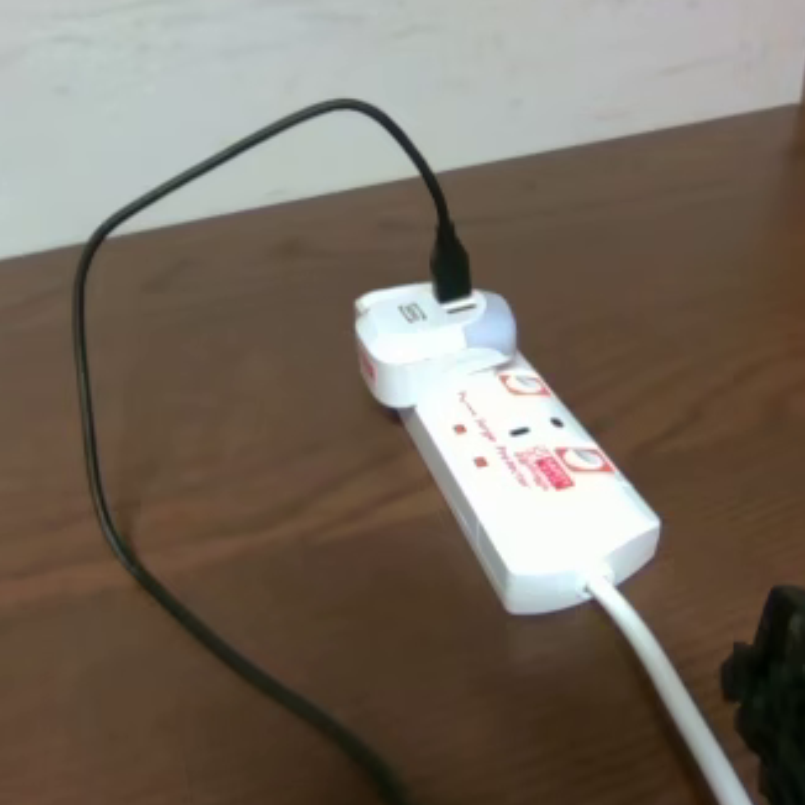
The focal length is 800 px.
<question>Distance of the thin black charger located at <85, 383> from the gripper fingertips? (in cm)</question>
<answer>around 35.0 cm</answer>
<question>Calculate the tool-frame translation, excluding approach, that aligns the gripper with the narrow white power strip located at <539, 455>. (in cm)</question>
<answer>right by 7.9 cm; down by 8.4 cm</answer>
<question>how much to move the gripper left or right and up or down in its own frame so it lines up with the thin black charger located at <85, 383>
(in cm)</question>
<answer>left by 13.1 cm; down by 10.5 cm</answer>
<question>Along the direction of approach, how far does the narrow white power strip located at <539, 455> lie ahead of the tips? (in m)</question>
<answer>around 0.198 m</answer>
